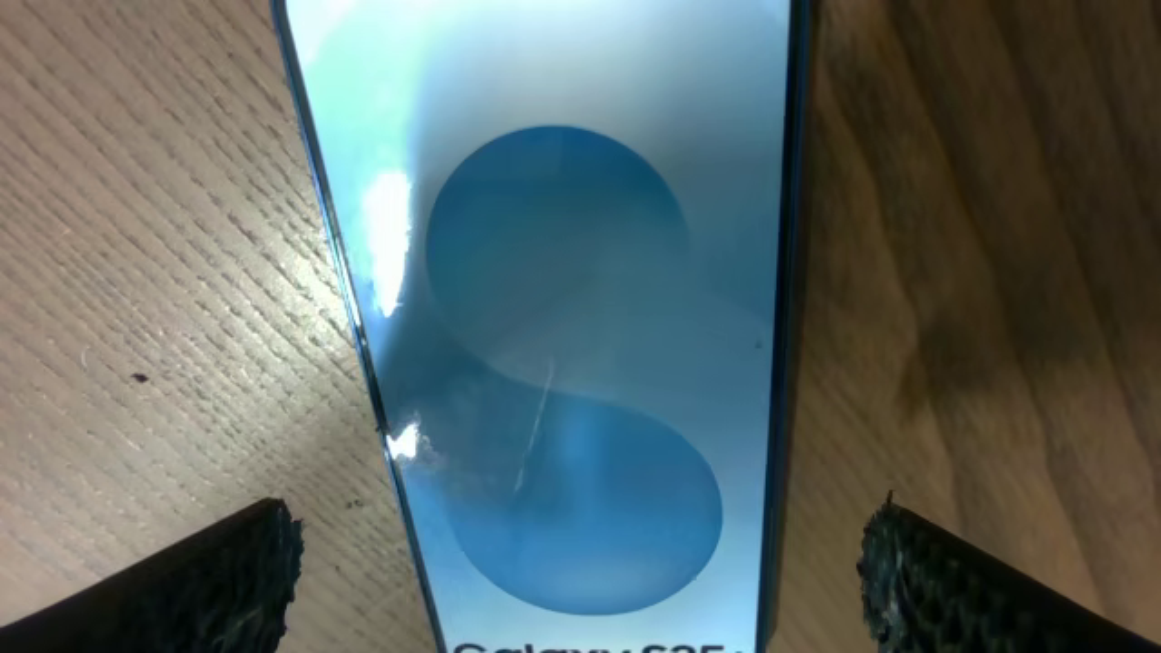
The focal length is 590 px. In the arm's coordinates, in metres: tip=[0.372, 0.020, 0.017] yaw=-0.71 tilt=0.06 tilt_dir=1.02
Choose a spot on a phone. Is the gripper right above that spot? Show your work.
Phone: pixel (554, 138)
Where the gripper would land: (581, 458)
Offset right in the image ~ -0.005 m
Offset up in the image ~ 0.059 m
Image right, in the arm's axes = (cos(yaw), sin(yaw)) = (cos(-0.71), sin(-0.71)) = (0.758, -0.652)
Image up, in the arm's axes = (-sin(yaw), cos(yaw)) = (0.652, 0.758)
Move = offset right * image right + offset up * image up = -0.005 * (0.758, -0.652) + 0.059 * (0.652, 0.758) = (0.035, 0.048) m
Goal = tip + move = (0.372, 0.020) + (0.035, 0.048) = (0.407, 0.068) m
Length of the move = sqrt(0.035**2 + 0.048**2) = 0.059 m
Lined up (within 0.02 m)? 0.059 >= 0.02, so no
